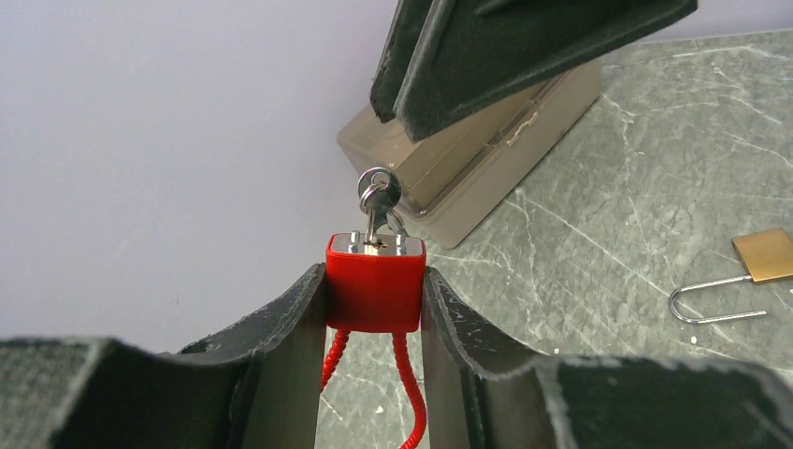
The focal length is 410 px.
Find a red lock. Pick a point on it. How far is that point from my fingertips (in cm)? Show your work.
Where the fingertips would meet: pixel (378, 274), depth ≈ 14.9 cm
Red lock: pixel (375, 271), depth ≈ 13.2 cm
Ahead = object depth − fingertip depth = 13.2 − 14.9 = -1.7 cm
Right of the fingertips ≈ 0.0 cm
Down from the fingertips ≈ -0.3 cm
Total distance = √(ahead² + right² + down²) = √((-1.7)² + 0.0² + (-0.3)²) = 1.7 cm
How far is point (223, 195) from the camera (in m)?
0.64
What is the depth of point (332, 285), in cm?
13.3
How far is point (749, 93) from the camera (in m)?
0.56
